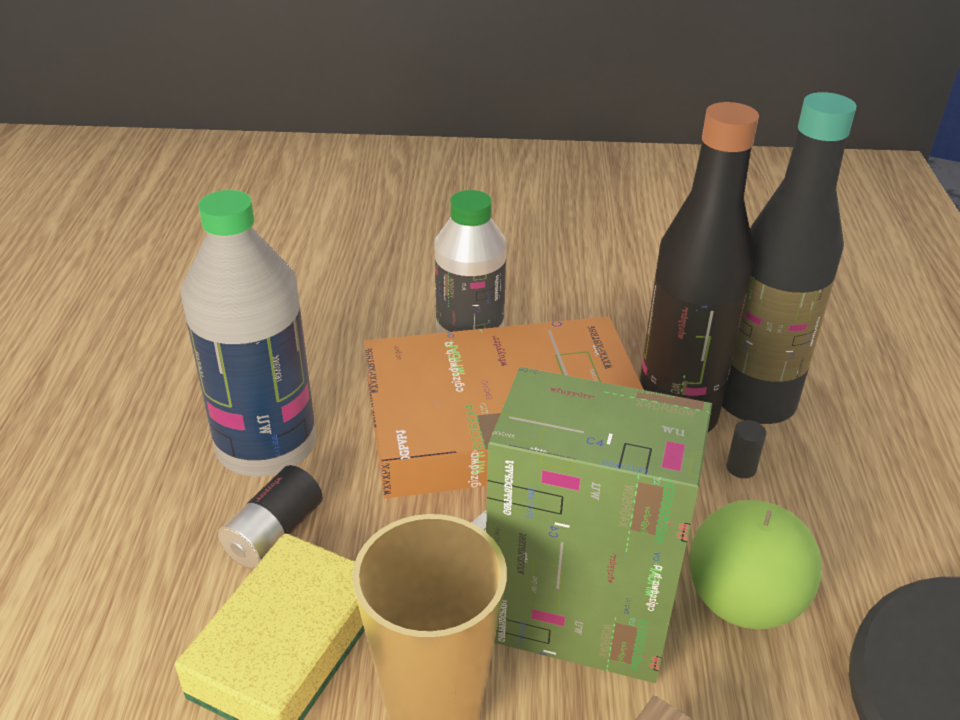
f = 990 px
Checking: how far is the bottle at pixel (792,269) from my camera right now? ~627 millimeters
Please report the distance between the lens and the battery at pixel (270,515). ~597 millimeters
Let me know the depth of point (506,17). ~969 millimeters
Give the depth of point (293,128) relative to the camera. ~1053 millimeters
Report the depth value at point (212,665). ~514 millimeters
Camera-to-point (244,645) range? ~524 millimeters
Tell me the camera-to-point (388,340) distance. ~726 millimeters
